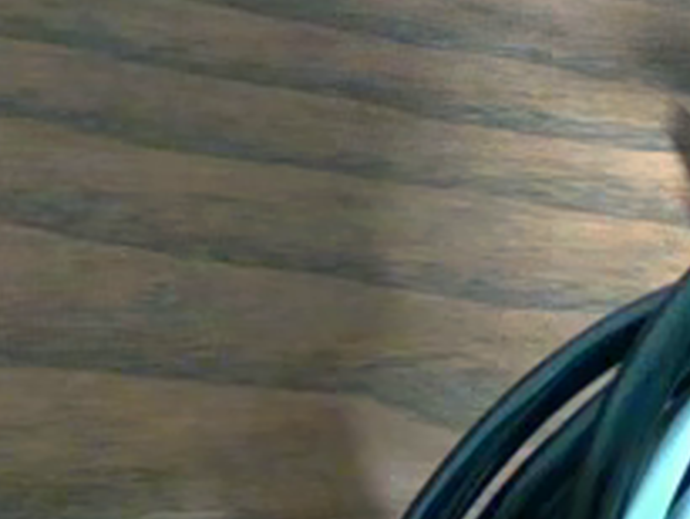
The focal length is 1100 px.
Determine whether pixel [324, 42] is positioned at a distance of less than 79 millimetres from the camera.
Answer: no
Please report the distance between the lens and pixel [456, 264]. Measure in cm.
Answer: 14.8 centimetres
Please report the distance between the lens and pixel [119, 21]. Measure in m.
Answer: 0.144 metres
